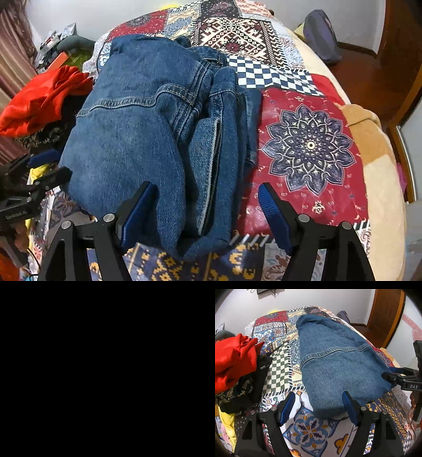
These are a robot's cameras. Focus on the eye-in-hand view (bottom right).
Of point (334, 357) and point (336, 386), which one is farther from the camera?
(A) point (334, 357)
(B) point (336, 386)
A
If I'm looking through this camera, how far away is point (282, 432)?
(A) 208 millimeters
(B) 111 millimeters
B
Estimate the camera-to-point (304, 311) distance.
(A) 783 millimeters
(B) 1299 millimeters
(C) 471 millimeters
C
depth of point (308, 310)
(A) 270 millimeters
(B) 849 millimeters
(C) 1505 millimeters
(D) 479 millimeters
D
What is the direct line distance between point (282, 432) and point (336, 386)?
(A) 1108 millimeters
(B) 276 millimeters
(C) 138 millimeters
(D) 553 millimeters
C
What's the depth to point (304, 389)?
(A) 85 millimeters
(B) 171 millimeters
B
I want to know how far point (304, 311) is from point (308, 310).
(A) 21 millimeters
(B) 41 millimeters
B
